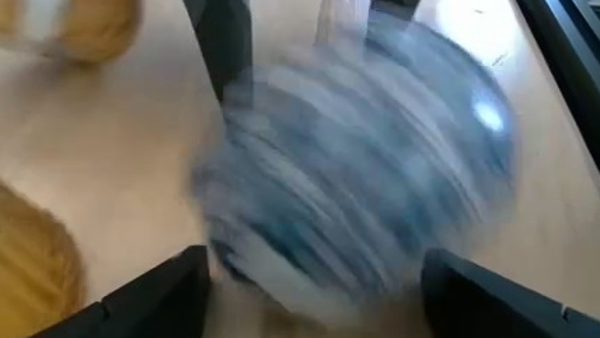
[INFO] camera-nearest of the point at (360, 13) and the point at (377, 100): the point at (377, 100)
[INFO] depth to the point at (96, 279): 4.2 in
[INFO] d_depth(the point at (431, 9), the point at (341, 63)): 4.2 in
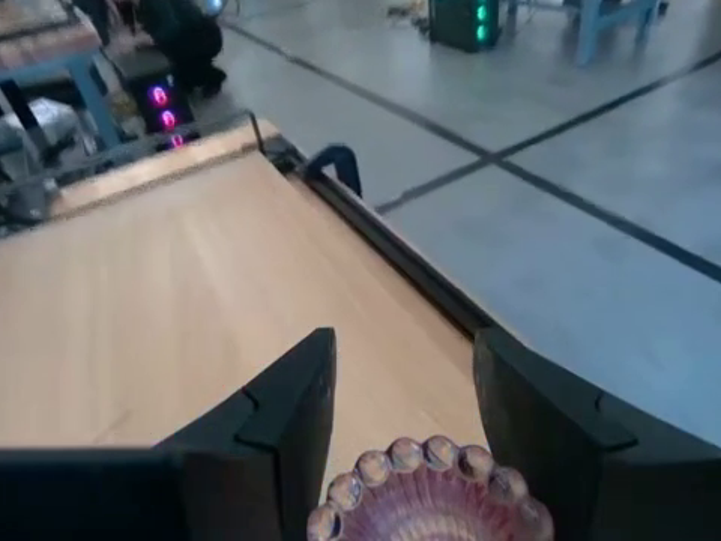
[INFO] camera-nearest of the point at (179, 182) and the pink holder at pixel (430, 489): the pink holder at pixel (430, 489)
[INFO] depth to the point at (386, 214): 82.6 in
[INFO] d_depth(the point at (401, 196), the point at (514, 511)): 83.6 in
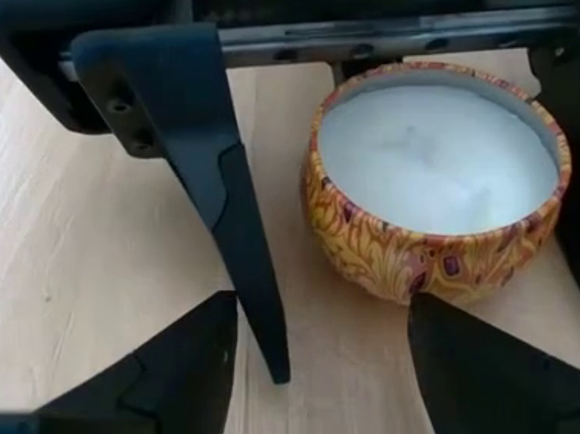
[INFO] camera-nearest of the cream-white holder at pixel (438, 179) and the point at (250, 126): the cream-white holder at pixel (438, 179)
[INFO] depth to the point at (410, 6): 4.8 in
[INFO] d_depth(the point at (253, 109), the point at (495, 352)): 4.0 in
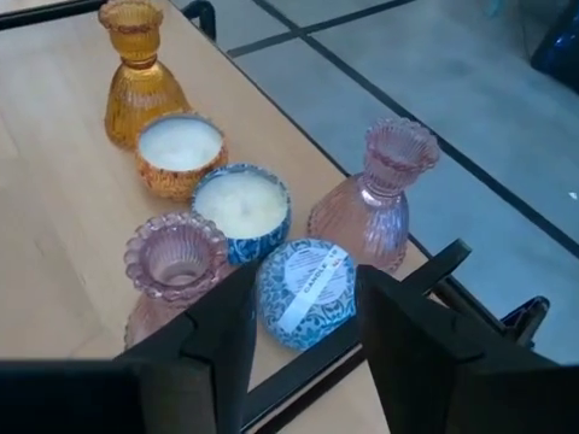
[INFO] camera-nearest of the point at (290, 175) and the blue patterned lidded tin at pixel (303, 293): the blue patterned lidded tin at pixel (303, 293)
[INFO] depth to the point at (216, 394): 2.4 in
